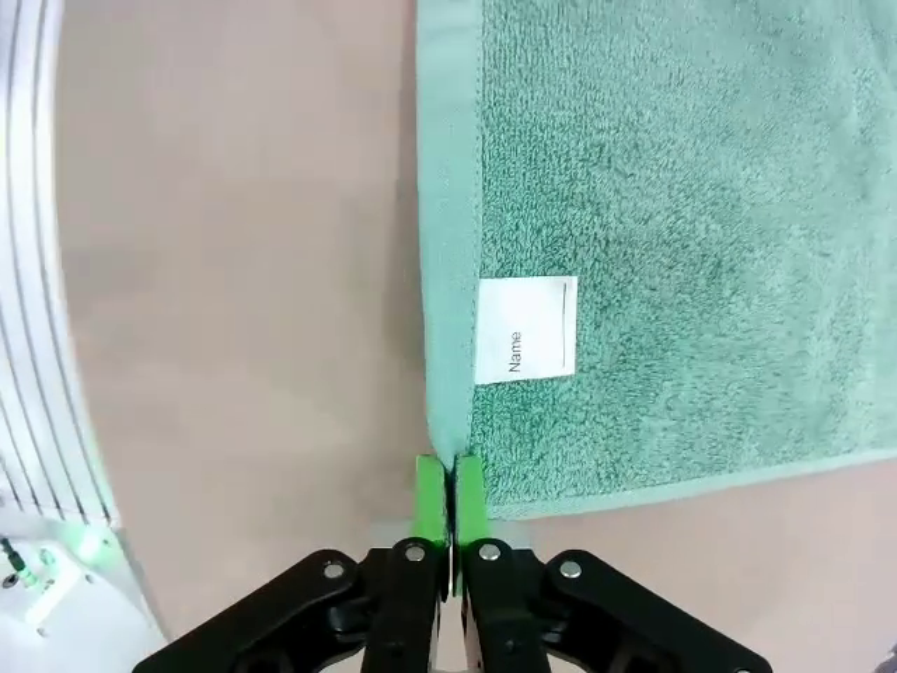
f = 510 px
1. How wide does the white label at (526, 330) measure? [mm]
31 millimetres
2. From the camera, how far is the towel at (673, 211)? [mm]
144 millimetres
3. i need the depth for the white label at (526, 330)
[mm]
152 millimetres
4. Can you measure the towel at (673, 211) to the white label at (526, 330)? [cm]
6.0 centimetres
